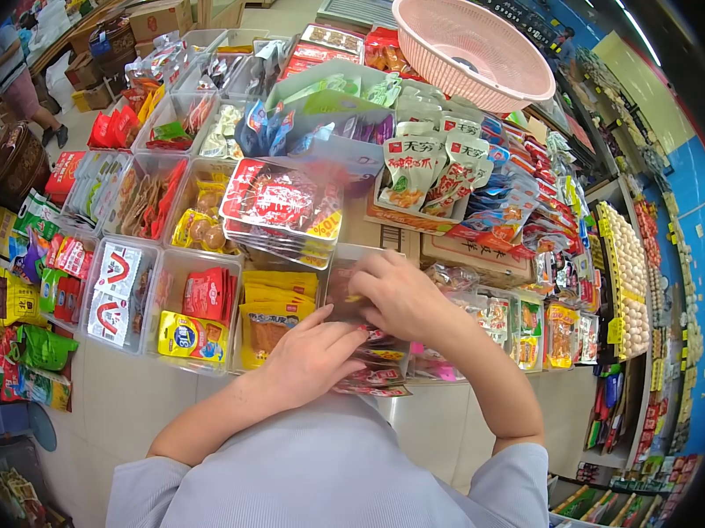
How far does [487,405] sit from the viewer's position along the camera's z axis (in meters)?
0.28

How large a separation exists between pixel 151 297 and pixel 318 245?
0.29 meters

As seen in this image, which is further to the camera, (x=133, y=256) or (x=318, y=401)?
(x=133, y=256)

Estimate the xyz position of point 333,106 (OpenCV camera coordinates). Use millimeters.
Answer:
(-24, -223, 335)

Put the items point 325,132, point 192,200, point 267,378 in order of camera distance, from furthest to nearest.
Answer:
point 192,200 → point 325,132 → point 267,378

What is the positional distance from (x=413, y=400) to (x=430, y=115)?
164.4 centimetres

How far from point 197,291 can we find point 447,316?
0.41m

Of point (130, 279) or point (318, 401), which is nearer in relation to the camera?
point (318, 401)

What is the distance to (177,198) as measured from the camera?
0.41 metres

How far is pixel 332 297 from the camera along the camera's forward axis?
0.43 meters

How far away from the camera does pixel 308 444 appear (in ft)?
0.79

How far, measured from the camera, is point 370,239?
421 mm

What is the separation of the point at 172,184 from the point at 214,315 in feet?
0.81

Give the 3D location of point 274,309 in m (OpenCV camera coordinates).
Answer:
(-0.129, 0.076, 0.434)

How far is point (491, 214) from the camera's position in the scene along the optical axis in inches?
15.23

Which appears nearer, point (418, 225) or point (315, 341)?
point (315, 341)

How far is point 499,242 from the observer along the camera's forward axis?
1.435 ft

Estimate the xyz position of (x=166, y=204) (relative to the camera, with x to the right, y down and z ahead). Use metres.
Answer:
(-0.326, -0.106, 0.387)

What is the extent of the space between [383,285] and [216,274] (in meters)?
0.29

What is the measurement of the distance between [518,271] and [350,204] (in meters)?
0.36

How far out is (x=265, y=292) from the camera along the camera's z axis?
0.42m

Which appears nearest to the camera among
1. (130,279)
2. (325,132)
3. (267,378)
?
(267,378)

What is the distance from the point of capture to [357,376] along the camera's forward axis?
328 millimetres
